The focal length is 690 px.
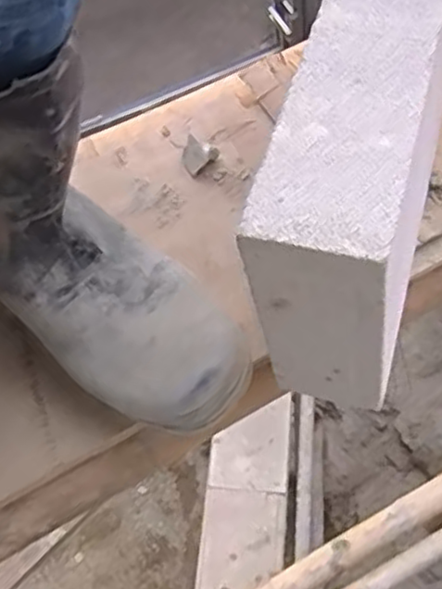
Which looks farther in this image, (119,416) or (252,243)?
(119,416)

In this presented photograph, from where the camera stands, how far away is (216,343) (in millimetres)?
449

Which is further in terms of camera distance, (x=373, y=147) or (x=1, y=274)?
(x=1, y=274)

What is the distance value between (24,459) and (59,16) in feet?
0.988

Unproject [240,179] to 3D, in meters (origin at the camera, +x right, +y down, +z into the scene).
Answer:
(0.017, -0.099, 0.581)

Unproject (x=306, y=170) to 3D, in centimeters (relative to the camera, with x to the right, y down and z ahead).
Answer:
(4.2, -6.0, 32.7)

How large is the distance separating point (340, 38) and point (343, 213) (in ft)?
0.389

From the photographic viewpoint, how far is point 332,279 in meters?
0.329

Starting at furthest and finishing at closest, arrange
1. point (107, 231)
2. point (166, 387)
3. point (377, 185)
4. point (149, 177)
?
point (149, 177)
point (107, 231)
point (166, 387)
point (377, 185)

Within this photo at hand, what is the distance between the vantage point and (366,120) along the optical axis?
336mm

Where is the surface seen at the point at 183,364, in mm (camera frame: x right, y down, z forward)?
(-22, 41, 445)

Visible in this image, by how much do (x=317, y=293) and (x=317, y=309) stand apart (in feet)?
0.066

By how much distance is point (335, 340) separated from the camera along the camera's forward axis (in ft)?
1.291

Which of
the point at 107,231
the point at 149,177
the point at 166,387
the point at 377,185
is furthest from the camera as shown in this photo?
the point at 149,177

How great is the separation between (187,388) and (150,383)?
2.4 cm

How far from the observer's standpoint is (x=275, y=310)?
382 mm

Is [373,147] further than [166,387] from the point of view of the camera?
No

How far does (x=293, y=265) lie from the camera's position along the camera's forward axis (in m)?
0.328

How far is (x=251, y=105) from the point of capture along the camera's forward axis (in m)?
0.609

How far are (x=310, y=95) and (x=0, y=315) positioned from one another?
313 mm

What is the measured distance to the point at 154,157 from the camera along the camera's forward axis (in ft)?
1.960

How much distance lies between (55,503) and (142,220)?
21.5 cm

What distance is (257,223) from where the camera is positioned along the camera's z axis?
0.320 m
